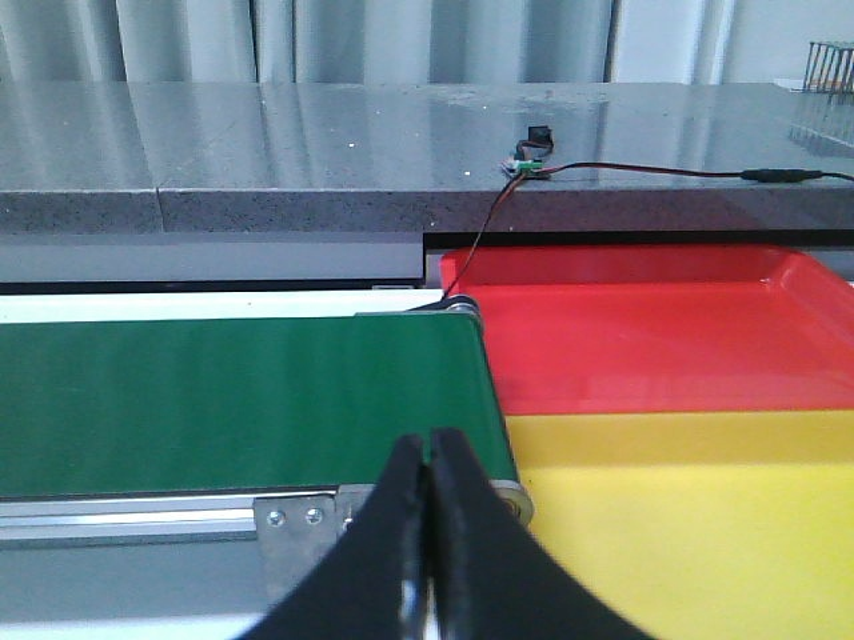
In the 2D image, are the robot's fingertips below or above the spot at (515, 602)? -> above
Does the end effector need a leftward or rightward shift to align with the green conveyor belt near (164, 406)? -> left
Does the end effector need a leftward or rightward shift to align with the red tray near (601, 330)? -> right
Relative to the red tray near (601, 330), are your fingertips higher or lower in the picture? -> lower
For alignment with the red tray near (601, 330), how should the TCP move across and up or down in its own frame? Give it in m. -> 0.138m to the right, 0.135m down
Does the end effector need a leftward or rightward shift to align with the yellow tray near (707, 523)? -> right
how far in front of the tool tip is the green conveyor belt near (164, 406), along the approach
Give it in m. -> 0.184m
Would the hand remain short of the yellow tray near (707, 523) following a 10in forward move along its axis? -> no
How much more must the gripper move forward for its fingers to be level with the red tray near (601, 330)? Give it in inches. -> 15.6in
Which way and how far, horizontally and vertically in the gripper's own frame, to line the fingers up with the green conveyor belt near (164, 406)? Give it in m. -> 0.130m to the left, 0.088m down
